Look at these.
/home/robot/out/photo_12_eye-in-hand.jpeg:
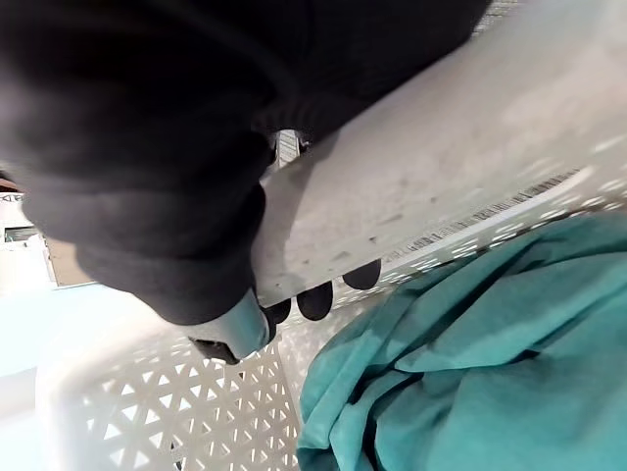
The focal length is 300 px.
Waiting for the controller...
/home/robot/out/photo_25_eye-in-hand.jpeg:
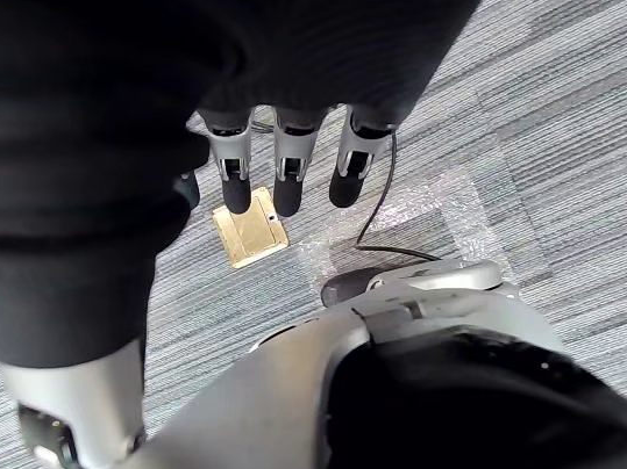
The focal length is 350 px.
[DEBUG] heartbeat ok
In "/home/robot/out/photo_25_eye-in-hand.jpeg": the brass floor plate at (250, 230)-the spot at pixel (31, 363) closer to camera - The spot at pixel (31, 363)
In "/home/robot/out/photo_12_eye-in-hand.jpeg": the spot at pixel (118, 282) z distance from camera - 6.1 cm
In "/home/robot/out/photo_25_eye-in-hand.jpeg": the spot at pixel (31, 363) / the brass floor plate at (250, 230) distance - 54.6 cm
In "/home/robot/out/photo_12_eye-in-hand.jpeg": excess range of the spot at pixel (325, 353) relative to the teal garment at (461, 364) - 3.7 cm
